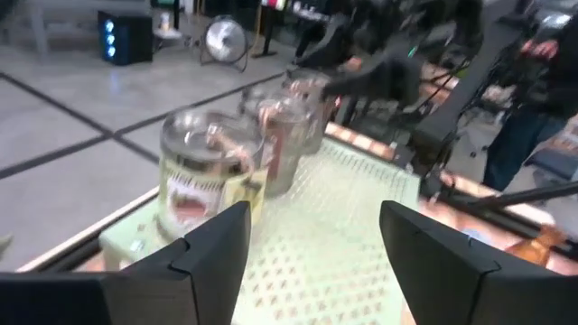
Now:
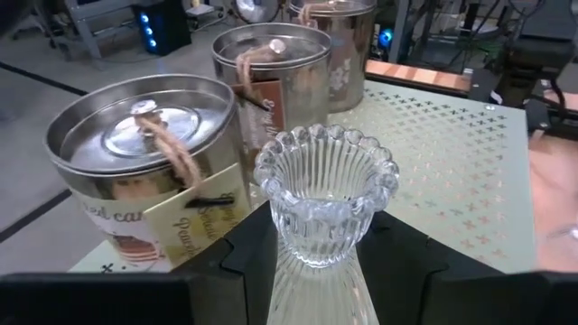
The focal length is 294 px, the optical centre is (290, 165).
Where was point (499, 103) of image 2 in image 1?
[409, 171]
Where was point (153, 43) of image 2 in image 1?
[112, 53]
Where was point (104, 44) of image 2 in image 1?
[54, 40]
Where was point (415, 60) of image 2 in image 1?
[356, 126]
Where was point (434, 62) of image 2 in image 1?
[371, 132]
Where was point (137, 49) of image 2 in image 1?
[91, 53]
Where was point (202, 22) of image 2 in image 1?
[167, 45]
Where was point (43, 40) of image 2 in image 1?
out of view
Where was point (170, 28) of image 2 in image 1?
[133, 43]
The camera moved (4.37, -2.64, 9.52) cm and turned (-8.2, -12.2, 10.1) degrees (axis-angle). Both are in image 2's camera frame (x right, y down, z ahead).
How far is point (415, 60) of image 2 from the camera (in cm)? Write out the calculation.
Match in image 1: (356, 126)
Lens distortion: small
Without the rotation = (356, 126) rotated by (8.2, 12.2, -10.1) degrees = (417, 59)
Shift in x = 417 - 415 = 2 px, too small to triangulate
Estimated depth: about 179.9 cm
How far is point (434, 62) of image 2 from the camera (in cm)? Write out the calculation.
Match in image 1: (371, 132)
Lens distortion: small
Without the rotation = (371, 132) rotated by (8.2, 12.2, -10.1) degrees = (435, 62)
Shift in x = 435 - 434 = 1 px, too small to triangulate
Estimated depth: about 175.1 cm
